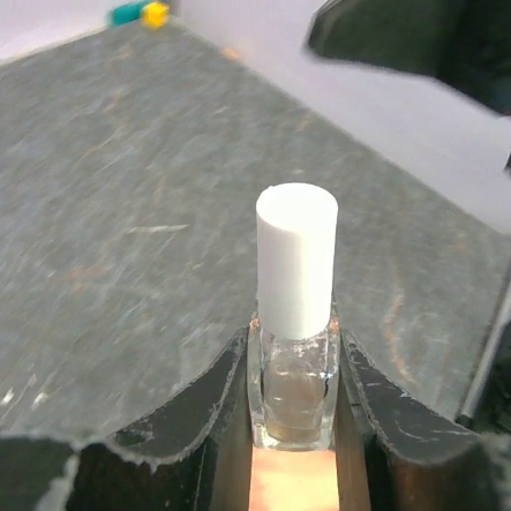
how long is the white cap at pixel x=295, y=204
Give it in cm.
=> Approx. 3.4 centimetres.
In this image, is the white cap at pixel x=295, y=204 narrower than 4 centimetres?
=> Yep.
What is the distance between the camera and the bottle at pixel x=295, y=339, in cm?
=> Approx. 11.0 centimetres.
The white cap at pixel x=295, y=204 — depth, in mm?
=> Approx. 94 millimetres.
